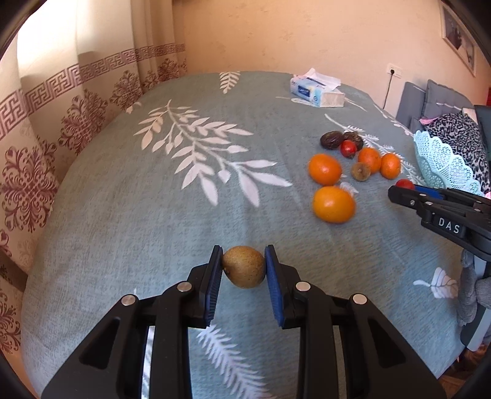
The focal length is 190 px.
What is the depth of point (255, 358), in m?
0.10
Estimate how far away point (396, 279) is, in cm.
12.8
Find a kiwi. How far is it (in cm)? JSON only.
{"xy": [244, 268], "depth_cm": 10.3}
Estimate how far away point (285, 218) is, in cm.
18.2
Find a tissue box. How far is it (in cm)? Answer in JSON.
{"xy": [306, 87], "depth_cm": 38.8}
